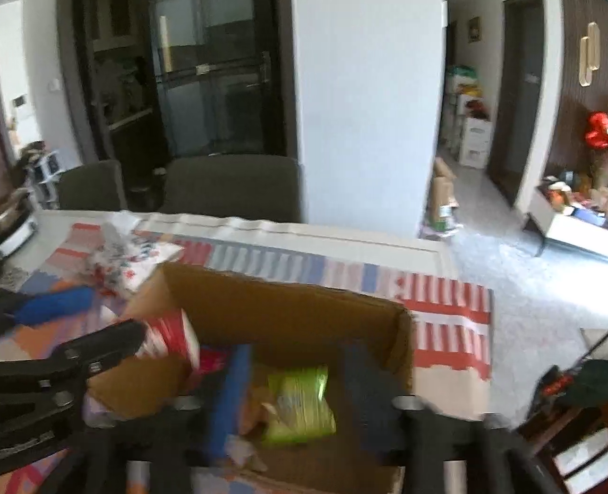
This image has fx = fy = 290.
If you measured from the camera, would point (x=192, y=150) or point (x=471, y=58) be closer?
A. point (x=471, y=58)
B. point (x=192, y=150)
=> B.
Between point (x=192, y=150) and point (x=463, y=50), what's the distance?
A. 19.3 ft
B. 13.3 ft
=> B.
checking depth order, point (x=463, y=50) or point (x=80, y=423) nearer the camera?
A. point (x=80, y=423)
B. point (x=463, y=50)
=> A.
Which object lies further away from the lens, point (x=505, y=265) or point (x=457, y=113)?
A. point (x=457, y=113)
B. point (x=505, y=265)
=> A.
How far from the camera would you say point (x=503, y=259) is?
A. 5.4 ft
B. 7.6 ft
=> A.
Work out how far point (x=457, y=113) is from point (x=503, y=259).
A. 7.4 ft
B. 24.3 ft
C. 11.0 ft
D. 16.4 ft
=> A.
